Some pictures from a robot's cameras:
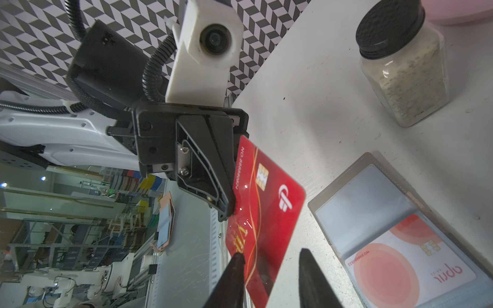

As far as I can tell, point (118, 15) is 49.4 cm from the camera.
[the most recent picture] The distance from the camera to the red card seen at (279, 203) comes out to 7.9 cm.
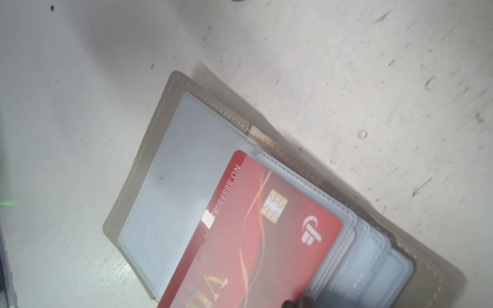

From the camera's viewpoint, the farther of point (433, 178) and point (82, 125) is point (82, 125).
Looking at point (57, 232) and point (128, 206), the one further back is point (57, 232).
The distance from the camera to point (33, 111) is 28.1 cm.
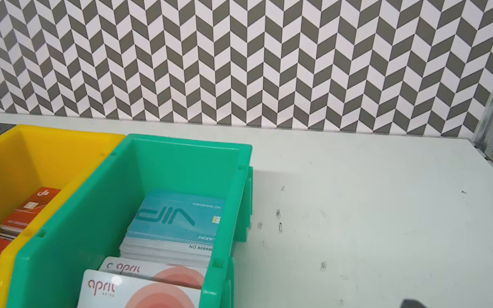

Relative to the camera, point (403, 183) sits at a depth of 38.7 cm.
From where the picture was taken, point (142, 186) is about 30.8 cm away.
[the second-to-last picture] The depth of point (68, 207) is 21.5 cm.
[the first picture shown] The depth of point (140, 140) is 16.0 cm.
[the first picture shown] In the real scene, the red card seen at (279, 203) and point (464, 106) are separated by 21.8 cm, point to point.
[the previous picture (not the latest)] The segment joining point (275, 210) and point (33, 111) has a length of 28.8 cm.
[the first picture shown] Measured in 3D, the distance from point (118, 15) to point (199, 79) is 50.8 cm.
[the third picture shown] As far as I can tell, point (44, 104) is 52.7 cm from the camera.
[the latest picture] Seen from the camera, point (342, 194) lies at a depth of 36.7 cm.
